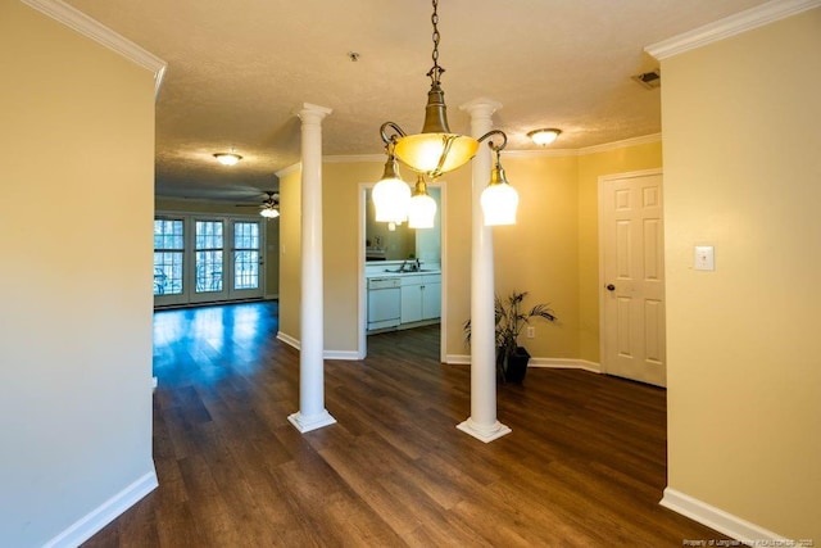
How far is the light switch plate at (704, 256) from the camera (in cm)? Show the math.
Edges: (704, 245), (704, 271)
Real span: about 12.3 cm
Span in the image = 271 - 245 = 26 px
Focal length: about 370 px
Depth = focal length * real span / span in the image = 370 * 12.3 / 26 = 175.0 cm
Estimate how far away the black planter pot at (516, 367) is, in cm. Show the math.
Edges: (521, 346), (512, 382)
Real span: about 37.3 cm
Span in the image = sqrt((521 - 512)^2 + (382 - 346)^2) = 37 px
Depth = focal length * real span / span in the image = 370 * 37.3 / 37 = 373.0 cm
